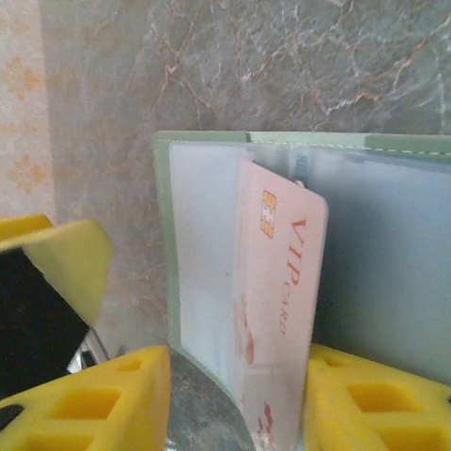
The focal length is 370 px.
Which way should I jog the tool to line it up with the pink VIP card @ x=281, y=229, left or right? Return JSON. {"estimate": "right"}
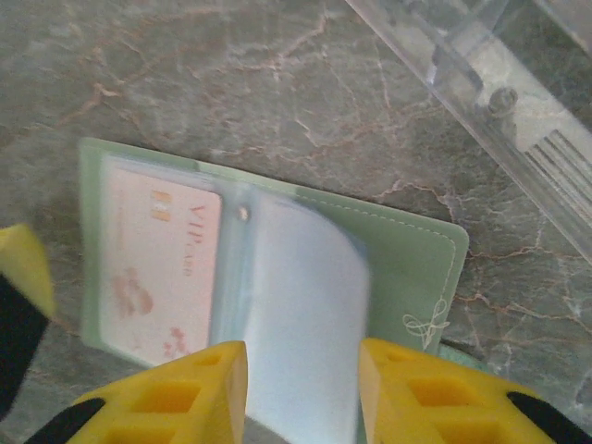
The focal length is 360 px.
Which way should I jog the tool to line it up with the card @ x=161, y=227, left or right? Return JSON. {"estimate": "left"}
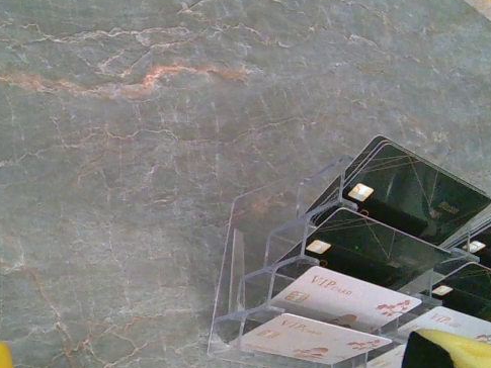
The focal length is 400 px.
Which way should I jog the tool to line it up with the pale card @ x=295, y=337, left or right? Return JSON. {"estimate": "right"}
